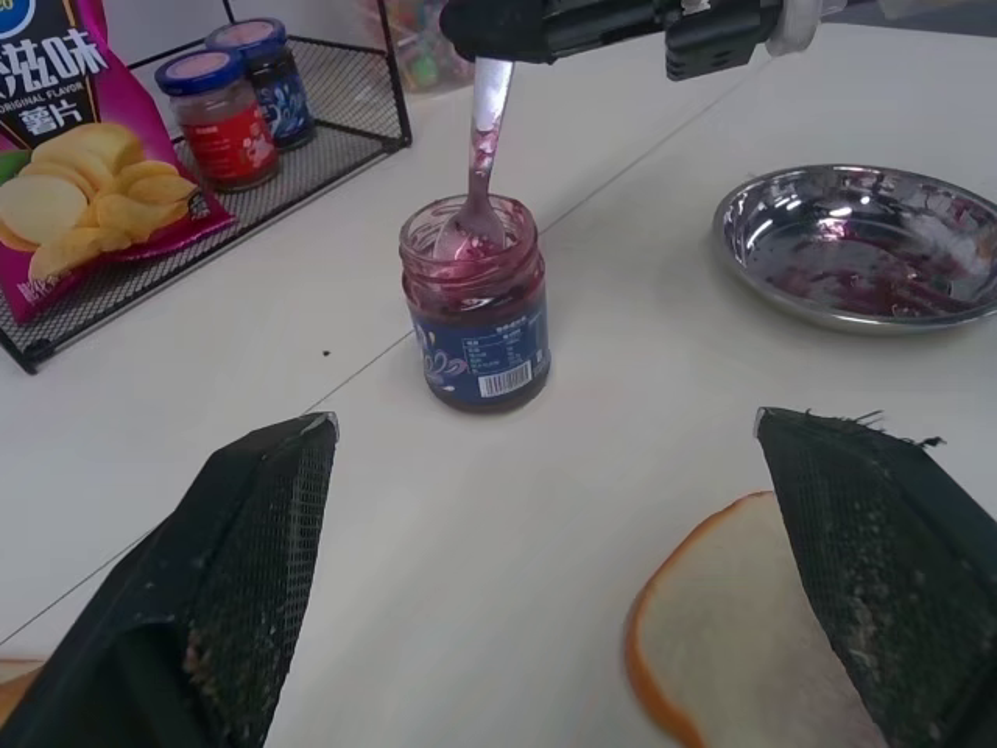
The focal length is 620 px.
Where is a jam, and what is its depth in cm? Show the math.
Position in the image: (475, 303)
Endpoints: (410, 307), (543, 300)
Size in pixels = sqrt((543 - 410)^2 + (307 - 300)^2) = 133 px
Actual size ≈ 5.3 cm
Depth = focal length * actual size / size in pixels = 620 * 5.3 / 133 = 24.7 cm
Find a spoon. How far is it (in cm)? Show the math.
Position in the image: (472, 234)
Endpoints: (467, 258), (506, 63)
Size in pixels = sqrt((506 - 467)^2 + (258 - 63)^2) = 199 px
Actual size ≈ 6.8 cm
Depth = focal length * actual size / size in pixels = 620 * 6.8 / 199 = 21.2 cm
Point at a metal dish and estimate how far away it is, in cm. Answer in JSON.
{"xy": [852, 248], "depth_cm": 31.7}
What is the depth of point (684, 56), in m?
0.19
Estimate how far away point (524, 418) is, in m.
0.27
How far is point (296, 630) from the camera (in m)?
0.08
